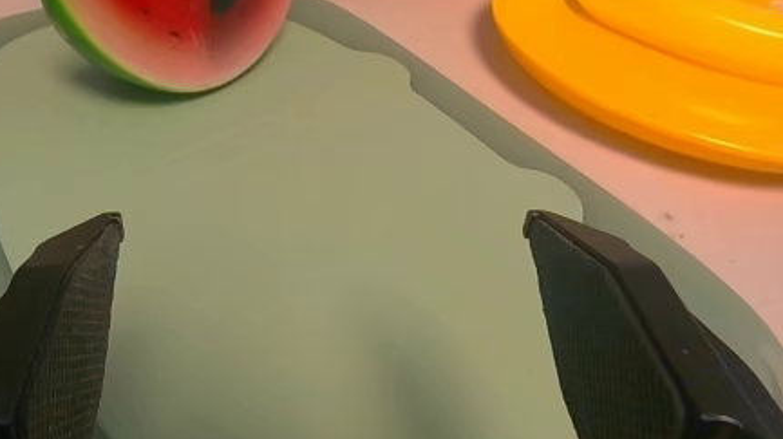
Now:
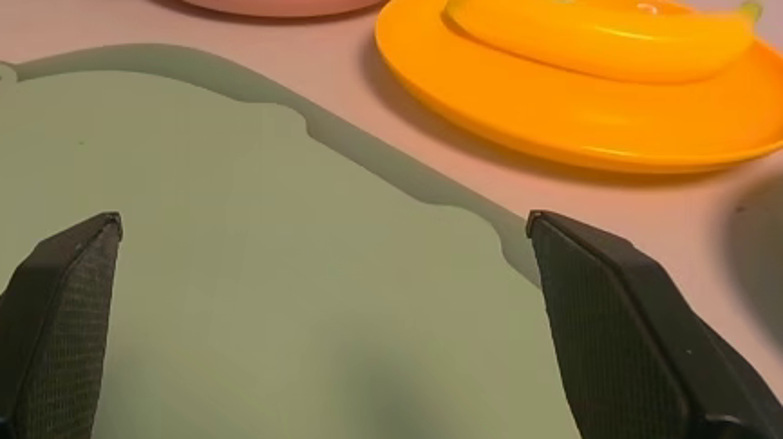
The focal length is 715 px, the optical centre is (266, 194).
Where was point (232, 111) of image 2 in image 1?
[341, 58]
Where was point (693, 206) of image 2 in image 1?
out of view
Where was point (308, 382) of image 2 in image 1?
[377, 306]
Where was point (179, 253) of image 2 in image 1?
[275, 178]
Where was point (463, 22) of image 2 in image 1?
[584, 1]
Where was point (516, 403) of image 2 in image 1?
hidden
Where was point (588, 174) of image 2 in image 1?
[687, 163]
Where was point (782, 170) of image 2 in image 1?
out of view
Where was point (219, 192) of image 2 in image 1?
[319, 130]
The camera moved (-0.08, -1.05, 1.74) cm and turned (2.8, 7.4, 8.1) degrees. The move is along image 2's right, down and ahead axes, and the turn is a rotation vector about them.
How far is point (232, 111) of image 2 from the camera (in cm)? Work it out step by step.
Match in image 1: (341, 58)
Lens distortion: small
With the camera's turn undone = (341, 58) rotated by (-2.8, -7.4, -8.1) degrees = (231, 92)
Parallax in y = 92 - 111 = -19 px
Pixels from centre = 92 - 194 = -102 px
Depth = (focal length · move down - pixels from centre · move ahead) / parallax = (715 · (-1.05) - (-102) · 1.74) / (-19) = (-750.75 - (-177.48)) / (-19) = -573.27 / (-19) = 30.2 cm
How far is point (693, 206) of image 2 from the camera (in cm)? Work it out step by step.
Match in image 1: out of view, so can't triangulate
Depth ≈ 25.9 cm
